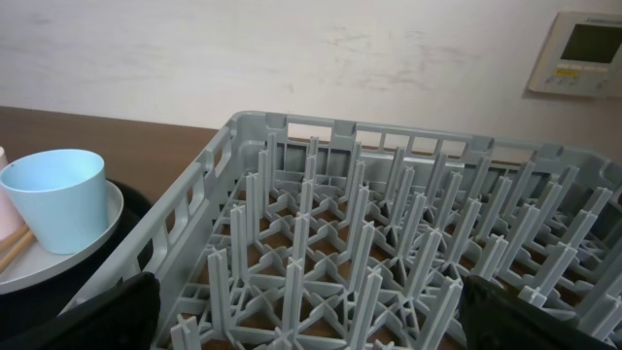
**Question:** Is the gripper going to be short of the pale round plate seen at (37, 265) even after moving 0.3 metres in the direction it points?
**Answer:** no

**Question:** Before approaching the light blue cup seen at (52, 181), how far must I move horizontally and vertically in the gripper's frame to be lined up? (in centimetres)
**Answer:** 25.4 centimetres to the left; 6.4 centimetres down

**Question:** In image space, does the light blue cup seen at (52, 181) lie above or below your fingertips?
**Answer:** above

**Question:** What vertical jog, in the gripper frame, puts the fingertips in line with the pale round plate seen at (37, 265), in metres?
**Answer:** 0.129 metres down

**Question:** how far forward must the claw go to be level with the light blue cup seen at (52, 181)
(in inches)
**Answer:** around 8.1 inches

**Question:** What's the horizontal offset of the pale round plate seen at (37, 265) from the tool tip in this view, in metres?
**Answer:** 0.255 metres to the left

